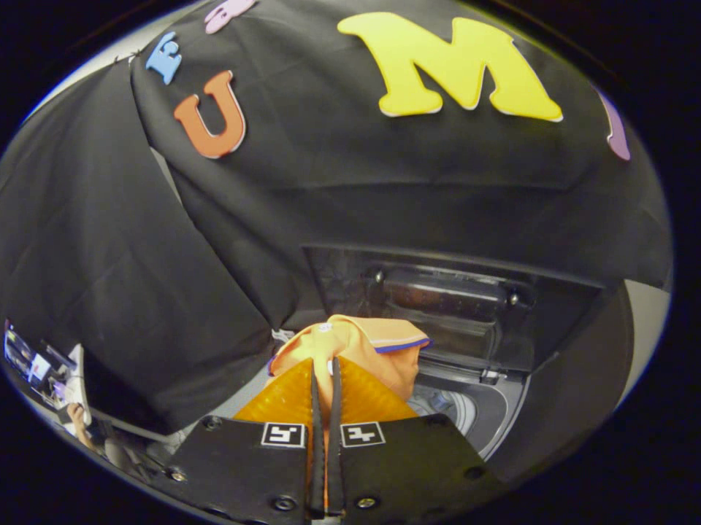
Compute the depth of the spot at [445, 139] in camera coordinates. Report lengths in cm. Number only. 35.9
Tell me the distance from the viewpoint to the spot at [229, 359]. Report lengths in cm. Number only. 89.7
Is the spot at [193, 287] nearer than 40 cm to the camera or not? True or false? false
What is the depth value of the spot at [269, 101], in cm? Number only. 37.6
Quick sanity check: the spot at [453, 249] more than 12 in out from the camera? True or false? true
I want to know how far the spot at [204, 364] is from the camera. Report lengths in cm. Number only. 79.0
